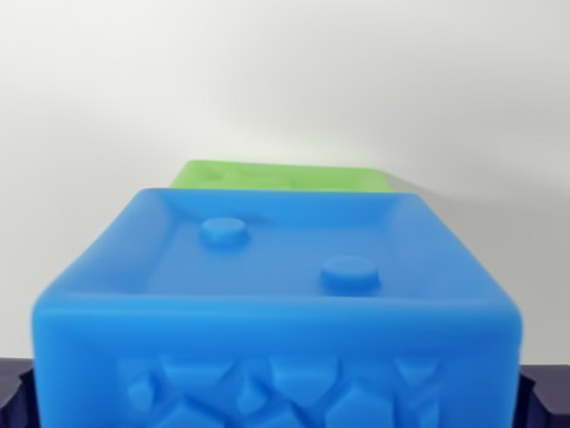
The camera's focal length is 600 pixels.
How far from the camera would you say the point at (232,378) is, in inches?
roughly 2.7 in
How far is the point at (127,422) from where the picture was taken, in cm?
roughly 7.0 cm
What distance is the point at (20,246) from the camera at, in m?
roughly 0.170 m
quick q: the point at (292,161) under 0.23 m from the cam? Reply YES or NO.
YES
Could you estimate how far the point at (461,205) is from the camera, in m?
roughly 0.165 m
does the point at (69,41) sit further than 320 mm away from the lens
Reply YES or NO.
NO
